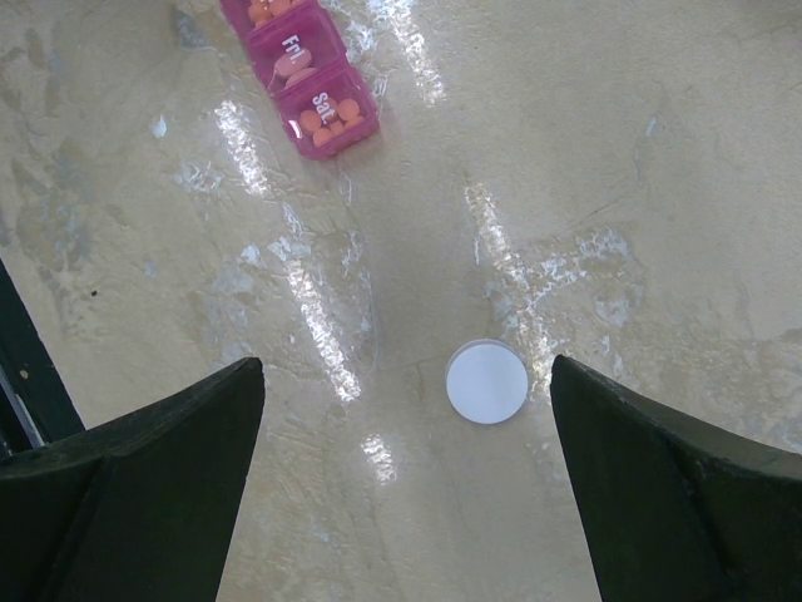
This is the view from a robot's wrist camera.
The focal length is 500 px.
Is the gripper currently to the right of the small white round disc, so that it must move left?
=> no
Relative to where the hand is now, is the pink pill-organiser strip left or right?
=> left
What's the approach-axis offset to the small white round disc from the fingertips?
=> approximately 44 millimeters
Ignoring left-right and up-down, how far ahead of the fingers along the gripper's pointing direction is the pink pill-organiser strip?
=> approximately 144 millimeters
